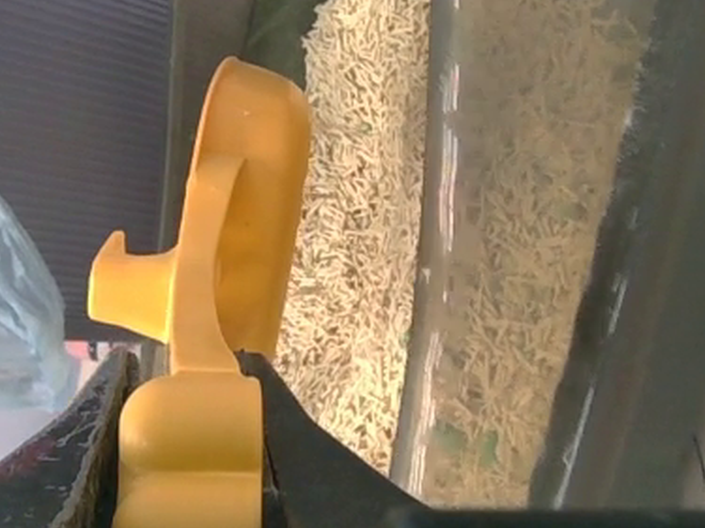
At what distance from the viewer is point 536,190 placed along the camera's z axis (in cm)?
27.2

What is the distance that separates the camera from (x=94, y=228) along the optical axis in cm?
37.4

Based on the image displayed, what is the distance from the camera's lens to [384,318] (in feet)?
1.065

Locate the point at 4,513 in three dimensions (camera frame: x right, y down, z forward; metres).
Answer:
(-0.034, 0.025, 0.076)

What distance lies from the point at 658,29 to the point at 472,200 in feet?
0.170

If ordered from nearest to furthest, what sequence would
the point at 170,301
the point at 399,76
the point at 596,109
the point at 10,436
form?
the point at 170,301 < the point at 596,109 < the point at 399,76 < the point at 10,436

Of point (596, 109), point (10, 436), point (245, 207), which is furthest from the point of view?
point (10, 436)

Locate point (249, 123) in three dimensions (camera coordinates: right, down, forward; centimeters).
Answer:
(-2.8, -3.7, 21.4)

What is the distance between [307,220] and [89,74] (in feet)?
0.406

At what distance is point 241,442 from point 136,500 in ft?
0.049

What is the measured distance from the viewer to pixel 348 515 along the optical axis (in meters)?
0.081

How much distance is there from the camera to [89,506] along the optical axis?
0.084 m

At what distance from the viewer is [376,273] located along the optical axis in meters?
0.347

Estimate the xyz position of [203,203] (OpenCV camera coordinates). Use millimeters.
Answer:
(-36, -14, 193)

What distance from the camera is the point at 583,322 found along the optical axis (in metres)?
0.185

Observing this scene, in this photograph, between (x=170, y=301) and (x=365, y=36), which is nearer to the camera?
(x=170, y=301)

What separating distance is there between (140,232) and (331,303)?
10.2 centimetres

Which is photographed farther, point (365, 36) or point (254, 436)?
point (365, 36)

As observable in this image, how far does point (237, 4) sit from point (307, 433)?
308 mm

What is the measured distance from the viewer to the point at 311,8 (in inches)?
15.40

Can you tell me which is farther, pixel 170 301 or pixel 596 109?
pixel 596 109

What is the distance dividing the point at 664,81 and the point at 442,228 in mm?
53

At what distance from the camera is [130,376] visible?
0.136 metres
